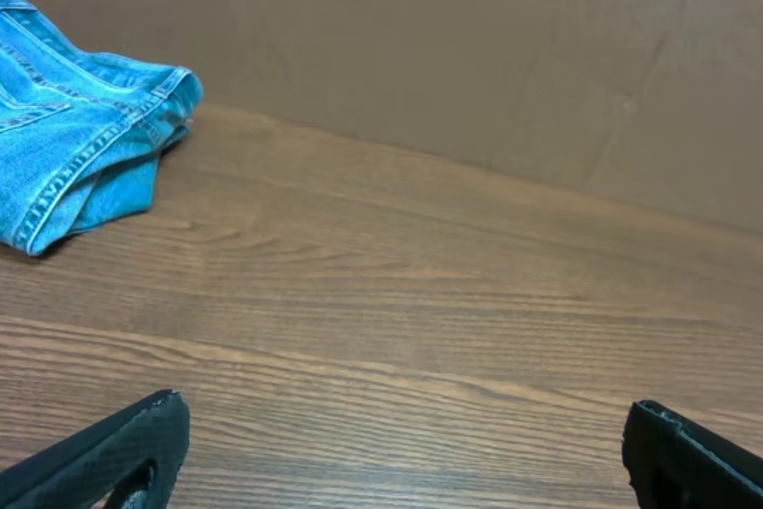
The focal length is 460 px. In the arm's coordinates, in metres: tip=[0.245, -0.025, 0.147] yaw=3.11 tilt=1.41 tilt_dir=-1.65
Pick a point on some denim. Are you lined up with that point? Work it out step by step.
Denim: pixel (74, 115)
Spot straight below the gripper: below the image
Error right in the image ~ -0.233 m
Error up in the image ~ 0.282 m
Image right, in the arm's axes = (cos(yaw), sin(yaw)) = (cos(3.11), sin(3.11)) = (-1.000, 0.032)
Image up, in the arm's axes = (-sin(yaw), cos(yaw)) = (-0.032, -1.000)
Move = error right * image right + error up * image up = -0.233 * (-1.000, 0.032) + 0.282 * (-0.032, -1.000) = (0.224, -0.289) m
Goal = tip + move = (0.245, -0.025) + (0.224, -0.289) = (0.469, -0.314) m
Length of the move = sqrt(0.224**2 + (-0.289)**2) = 0.366 m
Lined up (within 0.02 m)? 0.366 >= 0.02, so no
